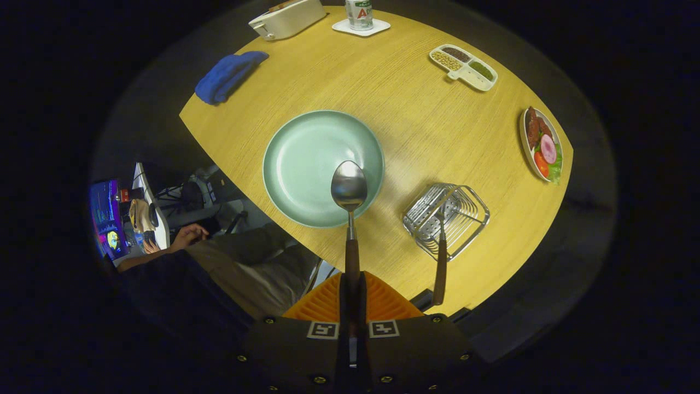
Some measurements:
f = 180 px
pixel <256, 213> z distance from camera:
134.7 cm.
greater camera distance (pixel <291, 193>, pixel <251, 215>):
Pixel <251, 215>.
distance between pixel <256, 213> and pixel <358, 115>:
137.6 cm.
